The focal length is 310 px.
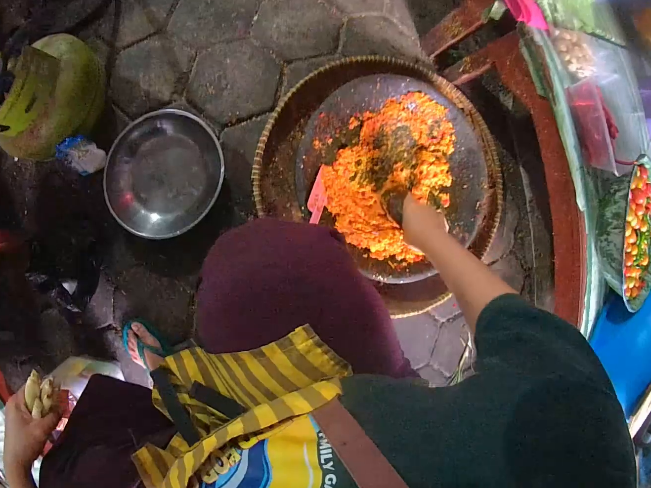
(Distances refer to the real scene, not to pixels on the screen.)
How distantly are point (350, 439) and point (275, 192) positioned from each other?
475mm

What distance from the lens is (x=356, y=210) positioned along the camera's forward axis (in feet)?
1.86

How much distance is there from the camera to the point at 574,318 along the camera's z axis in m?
0.43

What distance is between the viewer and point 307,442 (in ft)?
0.60

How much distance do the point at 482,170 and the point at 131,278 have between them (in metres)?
0.79

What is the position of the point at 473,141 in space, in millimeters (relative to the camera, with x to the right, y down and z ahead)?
(313, -219, 563)

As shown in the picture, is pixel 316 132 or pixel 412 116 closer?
pixel 316 132

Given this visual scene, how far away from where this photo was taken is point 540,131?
1.376ft

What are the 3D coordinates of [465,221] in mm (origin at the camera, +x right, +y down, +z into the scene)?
(301, -51, 603)

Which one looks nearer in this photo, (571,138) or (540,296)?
(571,138)

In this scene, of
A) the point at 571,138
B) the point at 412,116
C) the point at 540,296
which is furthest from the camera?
the point at 540,296

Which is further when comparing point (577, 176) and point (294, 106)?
point (294, 106)

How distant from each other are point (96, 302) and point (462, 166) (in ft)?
2.86

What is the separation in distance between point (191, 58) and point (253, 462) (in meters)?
0.70

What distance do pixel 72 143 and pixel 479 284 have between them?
709mm

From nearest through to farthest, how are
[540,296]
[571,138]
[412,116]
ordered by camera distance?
1. [571,138]
2. [412,116]
3. [540,296]

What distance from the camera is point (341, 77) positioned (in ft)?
1.91

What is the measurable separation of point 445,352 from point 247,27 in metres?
0.95

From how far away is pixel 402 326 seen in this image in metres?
0.71

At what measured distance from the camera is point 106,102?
0.49 meters

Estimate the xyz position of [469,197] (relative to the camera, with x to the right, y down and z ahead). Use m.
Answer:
(0.308, -0.102, 0.596)

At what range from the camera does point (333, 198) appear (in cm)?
55.3

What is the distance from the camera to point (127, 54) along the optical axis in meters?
0.48
